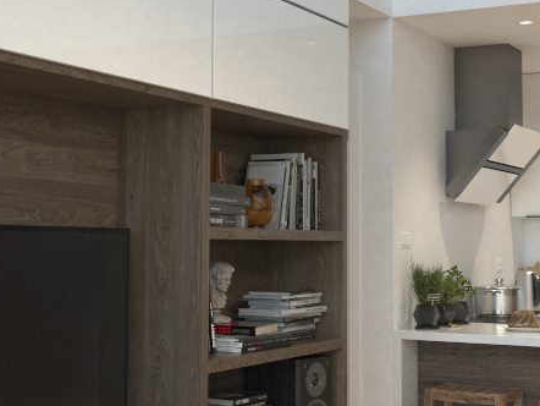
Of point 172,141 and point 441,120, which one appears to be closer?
point 172,141

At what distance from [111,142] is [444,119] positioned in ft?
10.4

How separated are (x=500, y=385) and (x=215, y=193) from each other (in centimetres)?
254

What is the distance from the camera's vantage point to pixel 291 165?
154 inches

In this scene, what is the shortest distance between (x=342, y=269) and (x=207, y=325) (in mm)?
983

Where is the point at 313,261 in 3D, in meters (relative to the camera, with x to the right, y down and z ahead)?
(0.16, 0.22, 4.11)

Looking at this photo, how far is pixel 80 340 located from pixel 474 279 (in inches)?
156

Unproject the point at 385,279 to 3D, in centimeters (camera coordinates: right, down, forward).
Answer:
(57, 37, 540)

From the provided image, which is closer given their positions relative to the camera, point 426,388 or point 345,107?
point 345,107

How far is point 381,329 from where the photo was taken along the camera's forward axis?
539cm

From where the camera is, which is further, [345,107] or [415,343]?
[415,343]

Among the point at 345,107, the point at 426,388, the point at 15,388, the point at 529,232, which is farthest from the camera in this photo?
the point at 529,232

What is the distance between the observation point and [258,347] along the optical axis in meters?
3.52

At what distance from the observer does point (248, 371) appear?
3973 millimetres

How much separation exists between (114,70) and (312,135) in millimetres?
1411

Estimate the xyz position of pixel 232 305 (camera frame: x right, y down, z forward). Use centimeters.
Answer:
(-14, 37, 395)

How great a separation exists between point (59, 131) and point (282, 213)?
1024mm

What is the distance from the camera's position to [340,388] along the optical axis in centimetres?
404

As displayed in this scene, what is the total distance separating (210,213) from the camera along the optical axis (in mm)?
3306

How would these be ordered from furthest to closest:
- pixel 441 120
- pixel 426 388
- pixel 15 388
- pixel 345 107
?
pixel 441 120 > pixel 426 388 > pixel 345 107 > pixel 15 388

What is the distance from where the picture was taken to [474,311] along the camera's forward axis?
651cm

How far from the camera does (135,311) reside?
10.8 ft

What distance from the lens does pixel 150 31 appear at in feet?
9.55
